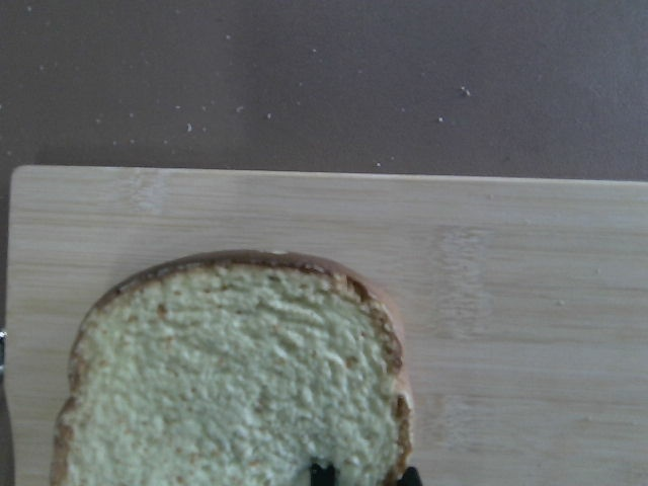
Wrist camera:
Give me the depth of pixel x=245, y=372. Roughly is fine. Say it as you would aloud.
Fourteen centimetres
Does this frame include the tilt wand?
No
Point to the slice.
x=234, y=385
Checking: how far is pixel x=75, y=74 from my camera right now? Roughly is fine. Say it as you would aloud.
Eighteen centimetres
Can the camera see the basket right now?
No
